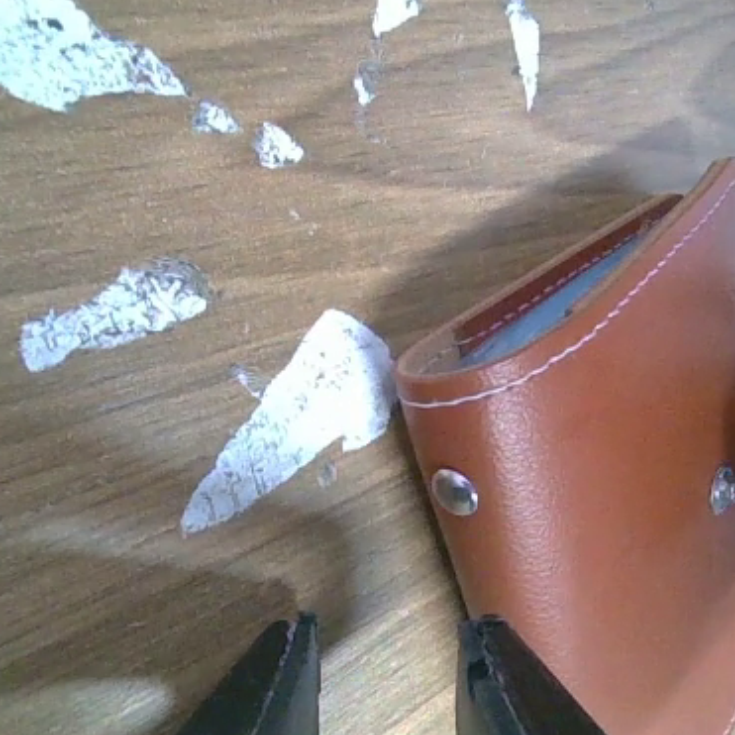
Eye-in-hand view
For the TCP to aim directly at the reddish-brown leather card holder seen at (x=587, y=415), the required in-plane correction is 2.5 cm to the right and 2.7 cm up.
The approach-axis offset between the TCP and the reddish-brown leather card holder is 1.5 cm.
